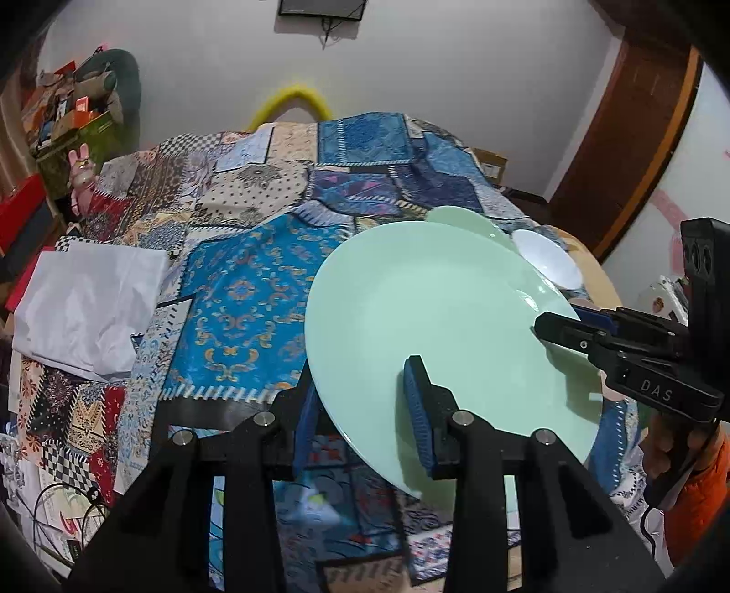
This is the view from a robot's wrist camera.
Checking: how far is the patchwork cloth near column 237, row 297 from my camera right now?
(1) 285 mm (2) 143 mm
(1) 285 mm

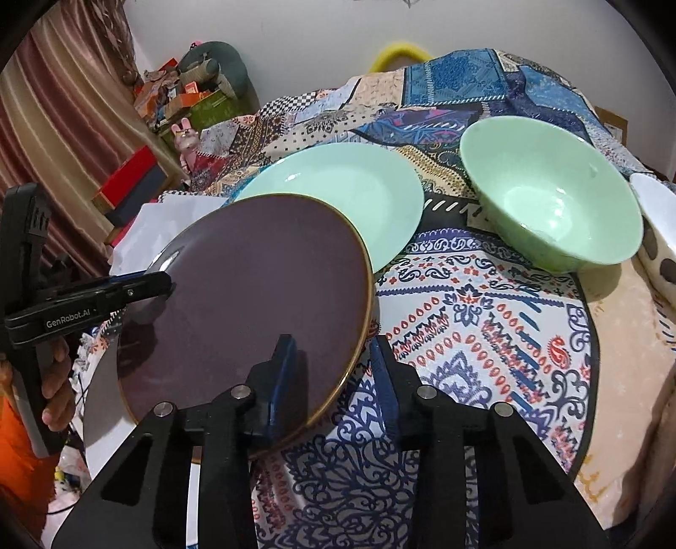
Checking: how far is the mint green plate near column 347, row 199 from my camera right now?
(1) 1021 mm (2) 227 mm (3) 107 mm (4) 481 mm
(2) 227 mm

